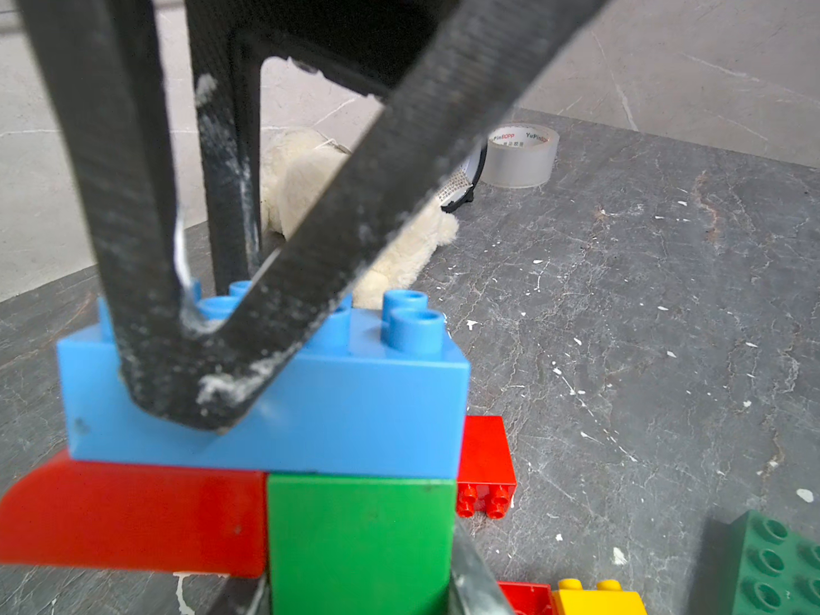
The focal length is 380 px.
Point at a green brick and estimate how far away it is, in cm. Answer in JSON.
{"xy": [361, 534], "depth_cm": 6.4}
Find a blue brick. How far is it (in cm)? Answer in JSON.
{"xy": [361, 408], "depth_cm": 6.0}
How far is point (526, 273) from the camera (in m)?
0.362
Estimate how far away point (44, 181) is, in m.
0.414
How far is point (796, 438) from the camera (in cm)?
22.5
